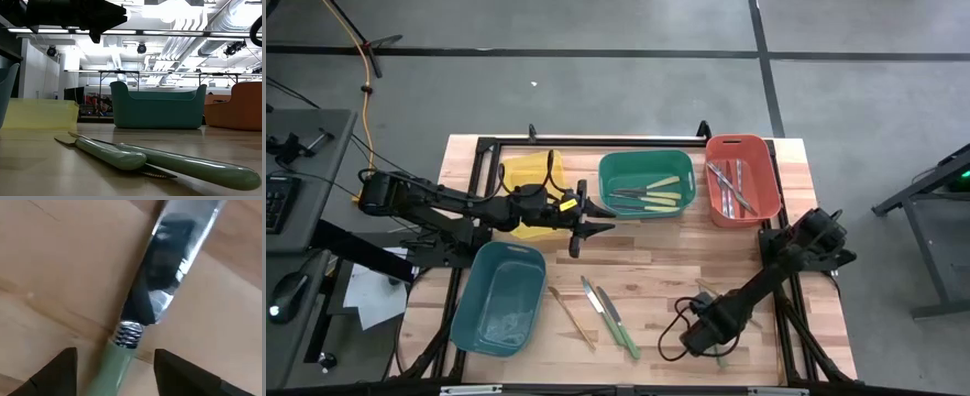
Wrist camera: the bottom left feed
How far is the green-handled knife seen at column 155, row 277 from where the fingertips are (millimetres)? Looks like 39 millimetres.
